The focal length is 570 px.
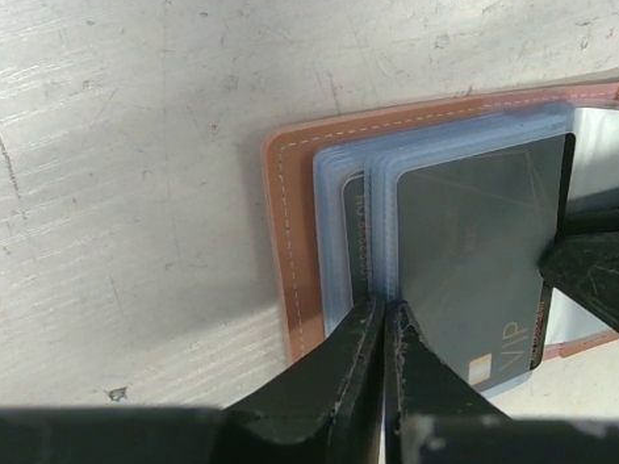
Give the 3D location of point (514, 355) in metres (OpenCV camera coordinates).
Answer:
(0.067, 0.040, 0.177)

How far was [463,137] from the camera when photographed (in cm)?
13.7

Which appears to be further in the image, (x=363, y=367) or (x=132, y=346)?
(x=132, y=346)

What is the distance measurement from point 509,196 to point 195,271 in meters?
0.083

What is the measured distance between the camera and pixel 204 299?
0.495 ft

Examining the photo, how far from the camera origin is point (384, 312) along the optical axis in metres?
0.139

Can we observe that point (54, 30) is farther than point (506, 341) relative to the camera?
No

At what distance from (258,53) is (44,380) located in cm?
9.5

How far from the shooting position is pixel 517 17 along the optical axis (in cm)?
13.6

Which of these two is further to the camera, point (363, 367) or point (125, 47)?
point (125, 47)

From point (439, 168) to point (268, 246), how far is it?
4.7 centimetres

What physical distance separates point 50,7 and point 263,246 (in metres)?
0.067

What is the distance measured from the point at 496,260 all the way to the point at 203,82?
0.090 meters

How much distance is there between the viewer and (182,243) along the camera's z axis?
142 millimetres

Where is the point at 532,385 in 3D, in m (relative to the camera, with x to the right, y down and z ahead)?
(0.088, 0.061, 0.213)

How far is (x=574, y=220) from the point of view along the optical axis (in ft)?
0.528

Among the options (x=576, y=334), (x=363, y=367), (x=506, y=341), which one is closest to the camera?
(x=363, y=367)

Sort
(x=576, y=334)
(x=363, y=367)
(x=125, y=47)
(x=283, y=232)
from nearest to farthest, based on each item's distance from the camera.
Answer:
(x=363, y=367)
(x=125, y=47)
(x=283, y=232)
(x=576, y=334)

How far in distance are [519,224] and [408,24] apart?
63 millimetres

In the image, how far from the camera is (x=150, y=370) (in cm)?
15.7

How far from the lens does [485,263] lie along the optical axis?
15.5 cm

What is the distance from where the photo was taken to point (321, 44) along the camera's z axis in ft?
0.417

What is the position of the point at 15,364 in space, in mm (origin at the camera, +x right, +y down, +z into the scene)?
(-68, 31, 145)
